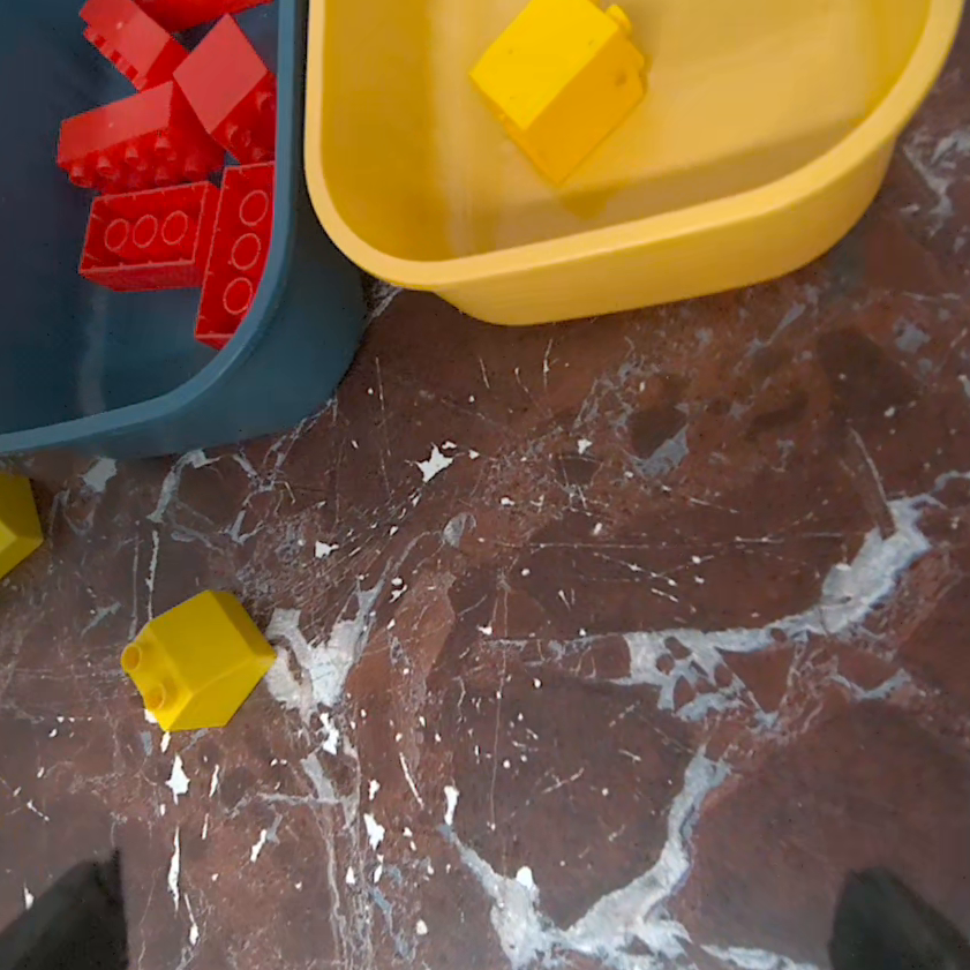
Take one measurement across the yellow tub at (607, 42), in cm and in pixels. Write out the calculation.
Physical size ≈ 16.7 cm
Opposite edges: (309, 42), (953, 42)
Size in pixels = 953 - 309 = 644 px
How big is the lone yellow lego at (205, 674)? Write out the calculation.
Physical size ≈ 4.0 cm
Opposite edges: (163, 615), (234, 714)
Size in pixels = √((234 - 163)² + (714 - 615)²) = 122 px
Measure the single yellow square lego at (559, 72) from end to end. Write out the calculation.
Physical size ≈ 4.5 cm
Opposite edges: (509, 25), (617, 127)
Size in pixels = √((617 - 509)² + (127 - 25)²) = 149 px
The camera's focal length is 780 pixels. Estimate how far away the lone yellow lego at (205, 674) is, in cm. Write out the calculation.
Depth = focal length · physical size / size in pixels = 780 · 4.0 / 122 = 25.6 cm
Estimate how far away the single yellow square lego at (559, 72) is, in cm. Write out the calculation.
Depth = focal length · physical size / size in pixels = 780 · 4.5 / 149 = 23.6 cm
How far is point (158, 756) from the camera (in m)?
0.29
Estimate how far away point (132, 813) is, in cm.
28.6
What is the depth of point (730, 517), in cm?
22.0
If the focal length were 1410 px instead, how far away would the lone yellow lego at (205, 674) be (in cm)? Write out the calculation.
Depth = focal length · physical size / size in pixels = 1410 · 4.0 / 122 = 46.2 cm
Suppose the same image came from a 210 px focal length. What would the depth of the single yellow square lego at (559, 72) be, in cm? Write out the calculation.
Depth = focal length · physical size / size in pixels = 210 · 4.5 / 149 = 6.3 cm
